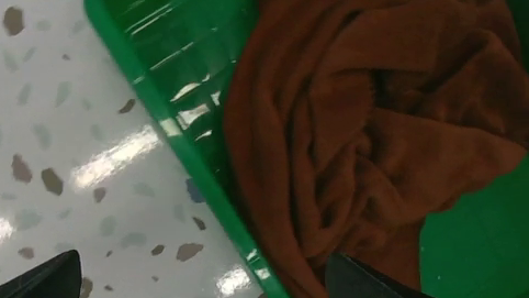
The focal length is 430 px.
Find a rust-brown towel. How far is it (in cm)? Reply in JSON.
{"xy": [384, 99], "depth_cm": 25.8}
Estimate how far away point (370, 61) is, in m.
0.23
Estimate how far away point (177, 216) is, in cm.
31.5
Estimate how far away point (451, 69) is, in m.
0.26
